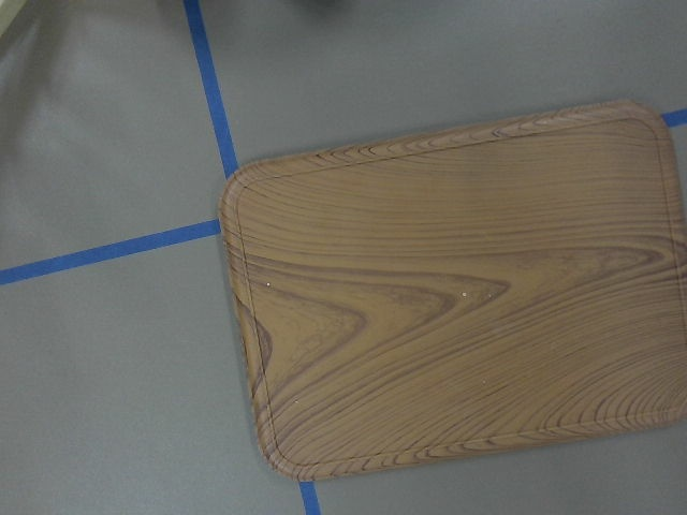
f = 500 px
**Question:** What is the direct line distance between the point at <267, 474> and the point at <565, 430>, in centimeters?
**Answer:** 20.0

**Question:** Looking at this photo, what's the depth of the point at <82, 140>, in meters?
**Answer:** 0.343

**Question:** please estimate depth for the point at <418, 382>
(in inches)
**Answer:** 12.7

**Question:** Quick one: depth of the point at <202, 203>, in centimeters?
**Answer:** 34.2

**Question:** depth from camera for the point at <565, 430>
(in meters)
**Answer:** 0.326

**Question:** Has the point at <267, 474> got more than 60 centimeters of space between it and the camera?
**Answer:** no

